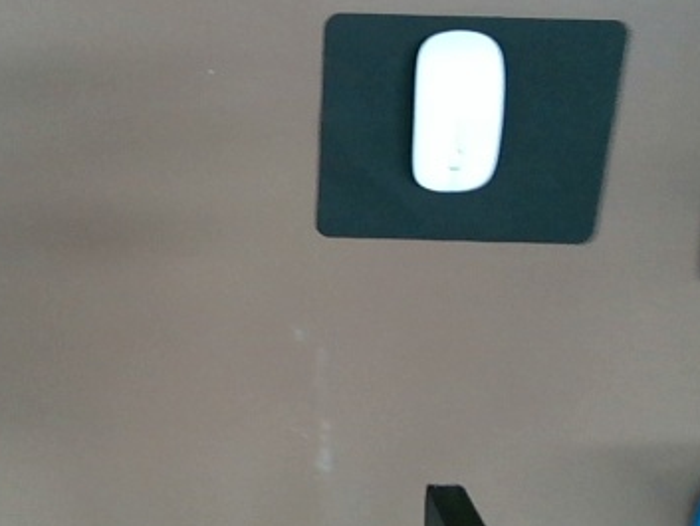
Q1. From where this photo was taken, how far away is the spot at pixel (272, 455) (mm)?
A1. That's 653 mm.

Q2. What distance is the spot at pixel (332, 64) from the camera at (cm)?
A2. Depth: 52.8 cm.

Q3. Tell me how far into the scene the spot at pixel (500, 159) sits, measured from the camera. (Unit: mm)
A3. 566 mm from the camera.

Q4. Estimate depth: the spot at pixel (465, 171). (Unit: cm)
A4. That's 55.9 cm.

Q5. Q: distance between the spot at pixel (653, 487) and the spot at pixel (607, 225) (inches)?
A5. Looks like 9.6 in.

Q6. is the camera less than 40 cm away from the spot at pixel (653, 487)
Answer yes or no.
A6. no

